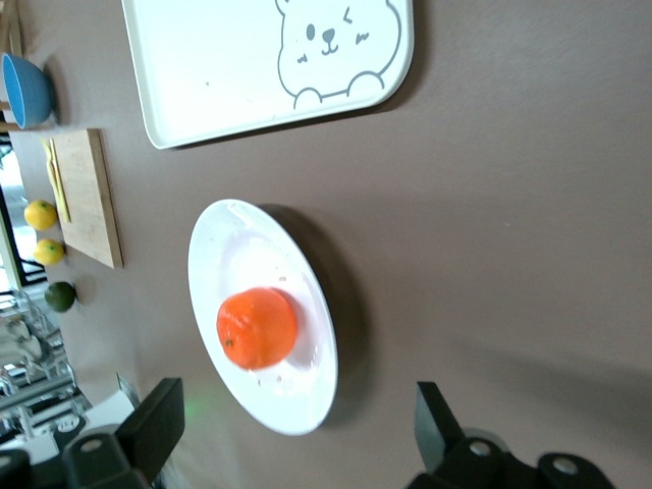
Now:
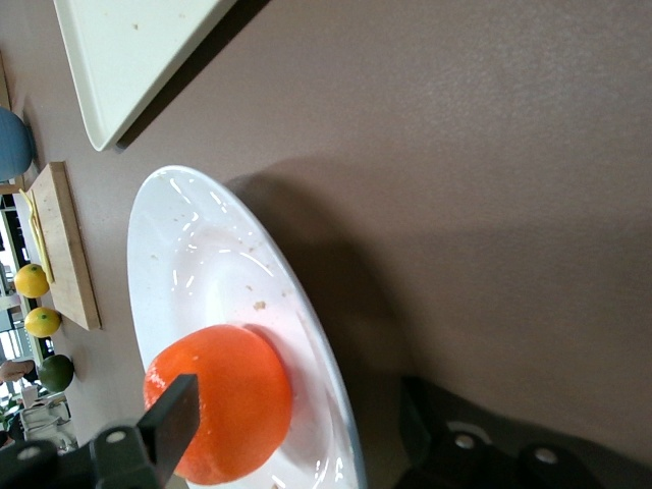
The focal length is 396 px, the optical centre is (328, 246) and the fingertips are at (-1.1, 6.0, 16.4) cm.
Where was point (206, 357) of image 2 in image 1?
[257, 306]
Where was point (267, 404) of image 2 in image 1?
[286, 332]
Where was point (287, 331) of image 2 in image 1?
[299, 295]
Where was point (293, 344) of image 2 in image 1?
[302, 302]
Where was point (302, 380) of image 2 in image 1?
[304, 321]
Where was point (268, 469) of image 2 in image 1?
[278, 367]
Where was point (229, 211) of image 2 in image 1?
[272, 230]
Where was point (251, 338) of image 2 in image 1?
[278, 297]
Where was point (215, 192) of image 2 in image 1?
[263, 218]
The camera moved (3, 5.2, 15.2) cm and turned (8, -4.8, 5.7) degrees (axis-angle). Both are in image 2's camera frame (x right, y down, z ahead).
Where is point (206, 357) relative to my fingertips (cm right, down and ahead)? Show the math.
In image 1: (257, 306)
Lens distortion: small
Without the rotation = (257, 306) rotated by (-8, 4.8, -5.7) degrees = (298, 368)
Disparity in x = 298 - 206 = 92 px
Pixels from centre = 298 - 328 = -30 px
Depth = (focal length × move right - pixels from centre × move ahead) / disparity = (396 × 3 - (-30) × 15.2) / 92 = (1188 - (-456)) / 92 = 1644 / 92 = 17.9 cm
Right of the camera = (x - centre x) × depth / focal length = (206 - 328) × 17.9 / 396 = -5.5 cm
Down from the camera = (y - centre y) × depth / focal length = (357 - 246) × 17.9 / 396 = 5.0 cm
From the fingertips = (right, down, depth) - fingertips = (-5.5, 5.0, 17.9) - (-1.1, 6.0, 16.4) = (-4.4, -1.0, 1.5) cm
If I closed now, would that point be between the fingertips? no
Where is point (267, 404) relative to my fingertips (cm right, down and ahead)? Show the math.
In image 1: (286, 332)
Lens distortion: small
Without the rotation = (286, 332) rotated by (-8, 4.8, -5.7) degrees = (330, 394)
Disparity in x = 330 - 267 = 63 px
Pixels from centre = 330 - 328 = 2 px
Depth = (focal length × move right - pixels from centre × move ahead) / disparity = (396 × 3 - 2 × 15.2) / 63 = (1188 - 30.4) / 63 = 1157.6 / 63 = 18.4 cm
Right of the camera = (x - centre x) × depth / focal length = (267 - 328) × 18.4 / 396 = -2.8 cm
Down from the camera = (y - centre y) × depth / focal length = (404 - 246) × 18.4 / 396 = 7.3 cm
From the fingertips = (right, down, depth) - fingertips = (-2.8, 7.3, 18.4) - (-1.1, 6.0, 16.4) = (-1.7, 1.3, 2.0) cm
If I closed now, would that point be between the fingertips? no
